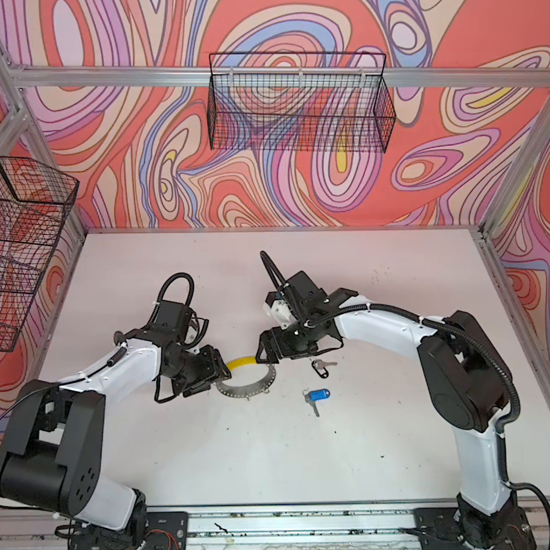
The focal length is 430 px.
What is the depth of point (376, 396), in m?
0.922
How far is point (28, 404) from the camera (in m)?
0.459
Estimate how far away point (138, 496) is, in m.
0.661
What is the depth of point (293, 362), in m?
0.969
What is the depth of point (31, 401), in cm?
45.9
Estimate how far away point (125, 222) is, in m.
1.264
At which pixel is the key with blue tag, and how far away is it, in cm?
(322, 394), 91.9 cm
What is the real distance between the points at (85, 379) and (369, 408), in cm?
61.0
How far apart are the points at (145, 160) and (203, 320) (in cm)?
50.5
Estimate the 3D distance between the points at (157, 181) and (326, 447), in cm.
79.1
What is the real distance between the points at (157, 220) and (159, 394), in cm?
64.8
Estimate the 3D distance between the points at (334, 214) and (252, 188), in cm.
25.8
